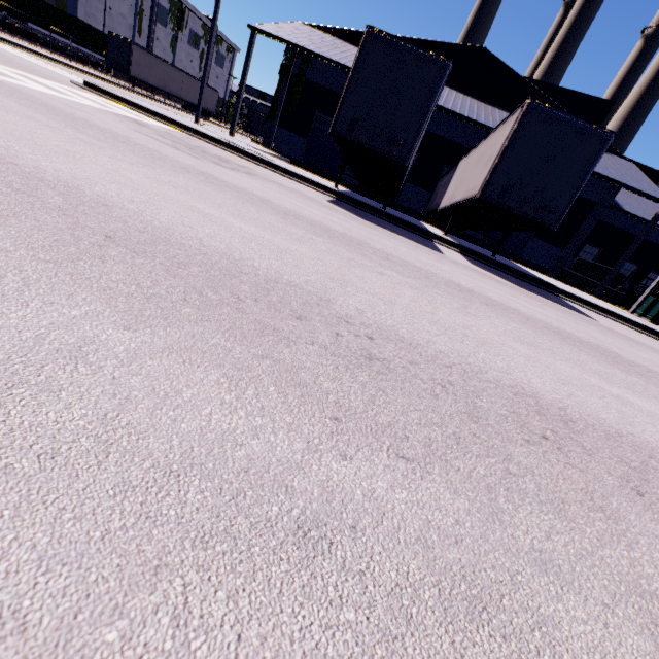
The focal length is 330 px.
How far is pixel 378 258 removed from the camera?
17.3 feet

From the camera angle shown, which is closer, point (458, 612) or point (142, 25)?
point (458, 612)

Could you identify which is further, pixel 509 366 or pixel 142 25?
pixel 142 25

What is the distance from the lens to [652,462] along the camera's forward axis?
2414 millimetres

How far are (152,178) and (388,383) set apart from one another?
4121 mm

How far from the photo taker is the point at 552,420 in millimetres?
2396

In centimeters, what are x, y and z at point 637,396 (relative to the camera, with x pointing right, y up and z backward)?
(365, -80, -390)

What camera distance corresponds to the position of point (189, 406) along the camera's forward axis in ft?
4.12

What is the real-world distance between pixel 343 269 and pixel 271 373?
248cm

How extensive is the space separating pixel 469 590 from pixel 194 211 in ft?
12.6

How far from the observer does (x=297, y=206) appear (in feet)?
22.7

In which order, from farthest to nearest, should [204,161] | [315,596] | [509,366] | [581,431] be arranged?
[204,161]
[509,366]
[581,431]
[315,596]

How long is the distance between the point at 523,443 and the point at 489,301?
4306mm

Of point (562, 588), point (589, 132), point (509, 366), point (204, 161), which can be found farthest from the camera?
point (589, 132)

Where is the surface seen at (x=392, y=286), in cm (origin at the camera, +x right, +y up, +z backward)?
(78, 53, -405)

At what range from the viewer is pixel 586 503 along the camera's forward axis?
1.68m

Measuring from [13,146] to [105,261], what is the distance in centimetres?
253

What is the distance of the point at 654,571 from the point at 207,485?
6.29ft

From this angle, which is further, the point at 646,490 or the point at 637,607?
the point at 646,490

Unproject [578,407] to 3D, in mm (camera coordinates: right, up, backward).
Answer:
(2142, -670, -2838)

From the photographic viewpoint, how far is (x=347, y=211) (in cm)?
999

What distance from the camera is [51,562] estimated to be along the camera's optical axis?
28.7 inches

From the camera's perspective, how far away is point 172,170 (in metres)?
5.19
